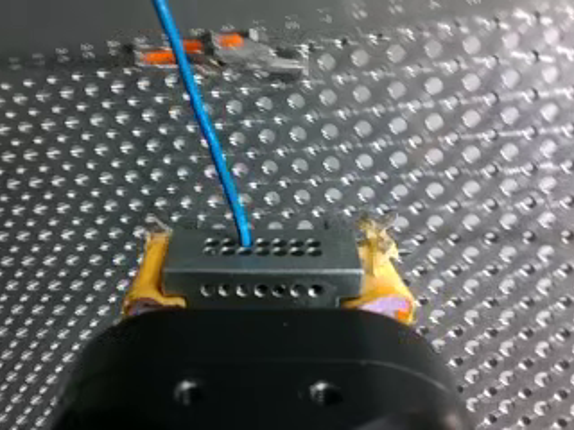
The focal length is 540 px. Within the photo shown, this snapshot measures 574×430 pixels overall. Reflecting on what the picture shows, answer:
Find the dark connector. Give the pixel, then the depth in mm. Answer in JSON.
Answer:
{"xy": [259, 264], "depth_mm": 115}

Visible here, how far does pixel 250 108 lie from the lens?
0.339 meters

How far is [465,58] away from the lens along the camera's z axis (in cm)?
30.4

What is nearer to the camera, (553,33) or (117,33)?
(553,33)

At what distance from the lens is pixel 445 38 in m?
0.304

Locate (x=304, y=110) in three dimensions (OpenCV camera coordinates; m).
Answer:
(0.010, -0.064, 0.331)

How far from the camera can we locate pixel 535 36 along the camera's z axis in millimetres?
293

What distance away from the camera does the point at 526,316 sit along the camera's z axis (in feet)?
1.077

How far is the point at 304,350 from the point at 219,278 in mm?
39

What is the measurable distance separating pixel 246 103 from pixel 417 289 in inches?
6.24

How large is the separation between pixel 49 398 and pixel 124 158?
0.219 m

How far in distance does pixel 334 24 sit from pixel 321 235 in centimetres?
22.4

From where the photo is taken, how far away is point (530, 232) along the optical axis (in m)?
0.317

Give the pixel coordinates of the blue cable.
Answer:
(201, 120)

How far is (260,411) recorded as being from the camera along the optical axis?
0.069m

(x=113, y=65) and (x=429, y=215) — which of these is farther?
(x=113, y=65)

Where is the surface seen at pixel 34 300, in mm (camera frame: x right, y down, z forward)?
(-199, 67, 416)

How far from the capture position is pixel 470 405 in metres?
0.349

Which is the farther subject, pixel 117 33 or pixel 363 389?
pixel 117 33
